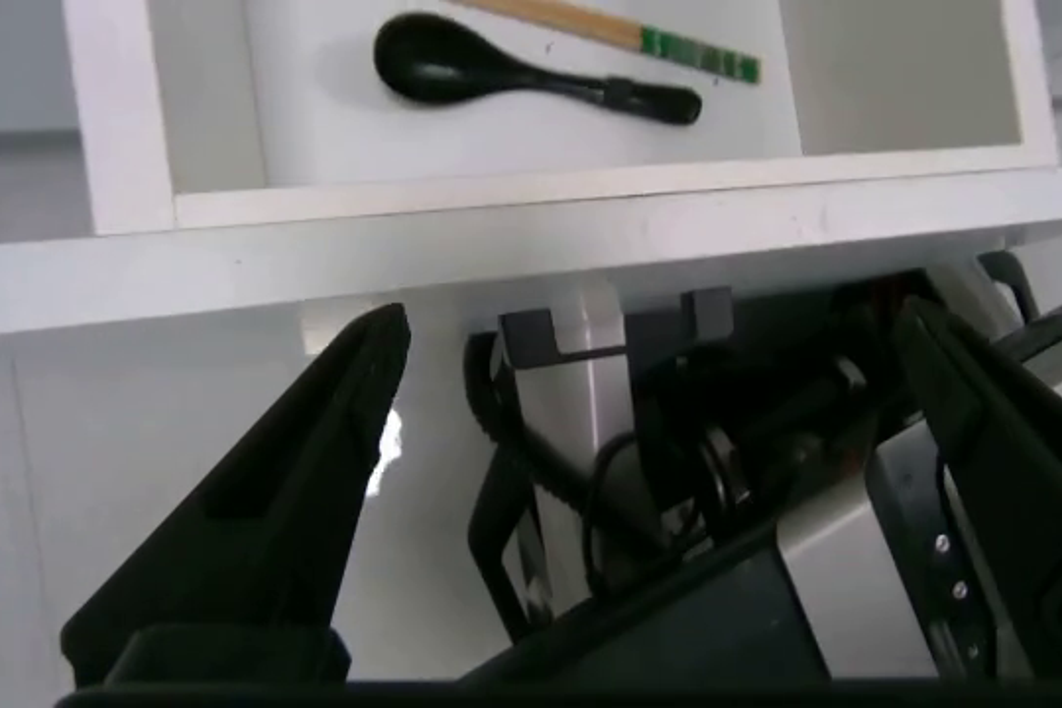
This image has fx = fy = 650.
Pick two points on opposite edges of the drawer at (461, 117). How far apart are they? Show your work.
Actual size ≈ 33.2 cm
Endpoints: (79, 117), (1051, 117)
Size in the image = 1051 - 79 = 972 px
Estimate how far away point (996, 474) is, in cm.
9.8
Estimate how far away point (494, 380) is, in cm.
48.4
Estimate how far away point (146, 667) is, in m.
0.063
